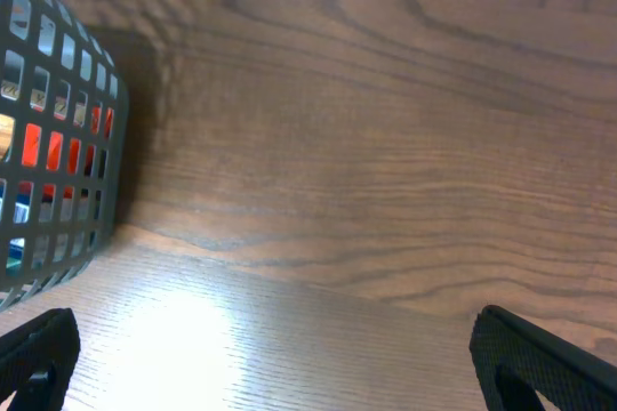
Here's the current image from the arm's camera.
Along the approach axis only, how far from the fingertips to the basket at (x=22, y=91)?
I'd say 14.9 centimeters.
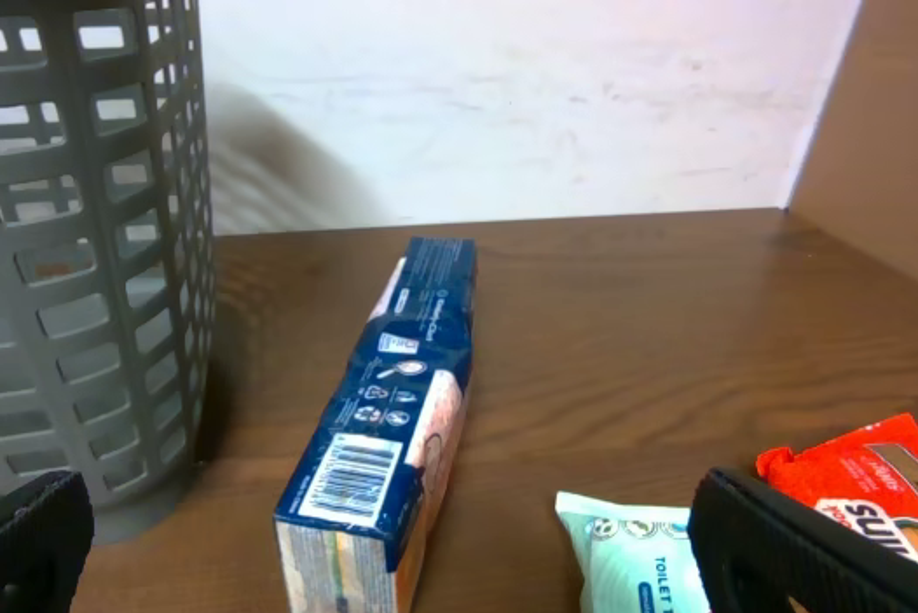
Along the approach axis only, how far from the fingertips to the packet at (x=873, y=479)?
I'd say 14.2 centimeters.
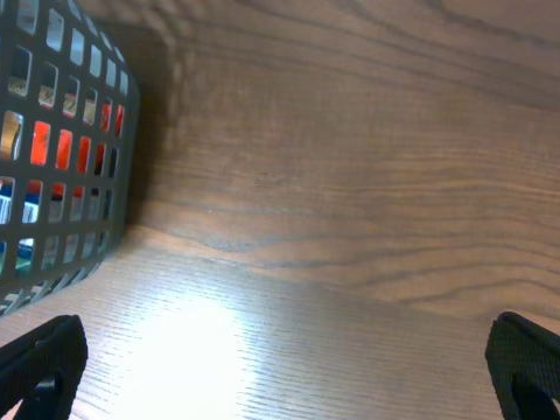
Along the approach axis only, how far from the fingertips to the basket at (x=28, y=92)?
I'd say 14.7 centimeters.
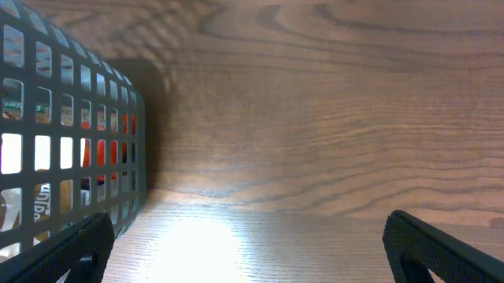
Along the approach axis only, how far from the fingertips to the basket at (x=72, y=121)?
I'd say 13.1 centimeters.
